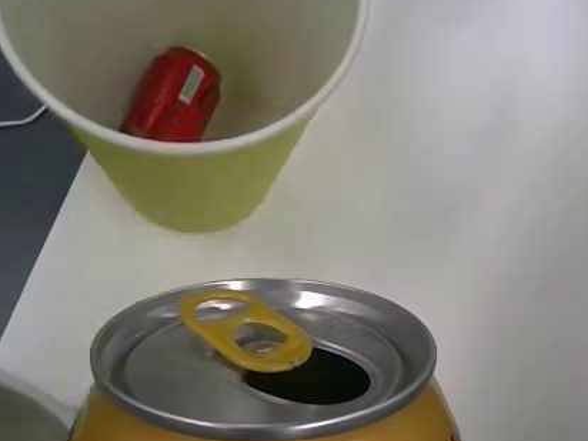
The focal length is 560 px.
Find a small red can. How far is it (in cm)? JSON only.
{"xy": [169, 93], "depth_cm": 47.1}
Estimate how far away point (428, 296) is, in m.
0.534
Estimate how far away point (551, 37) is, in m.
0.602
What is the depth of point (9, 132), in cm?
129.0
